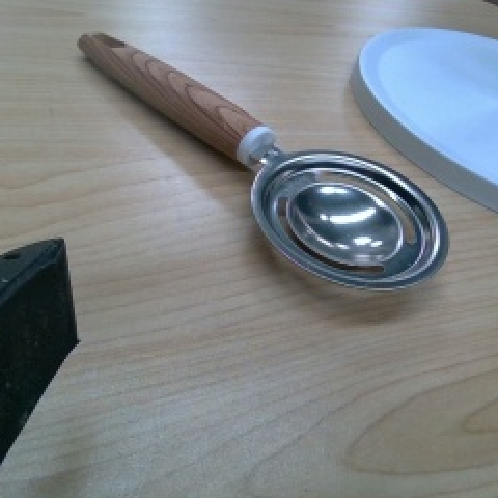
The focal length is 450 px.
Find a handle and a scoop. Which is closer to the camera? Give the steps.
Handle: at (202, 111), depth ≈ 18.6 cm
Scoop: at (347, 218), depth ≈ 16.5 cm
Depths: 16.5 < 18.6
Closer to the camera: scoop
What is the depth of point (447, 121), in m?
0.236
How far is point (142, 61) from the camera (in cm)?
20.7
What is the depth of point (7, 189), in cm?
16.1
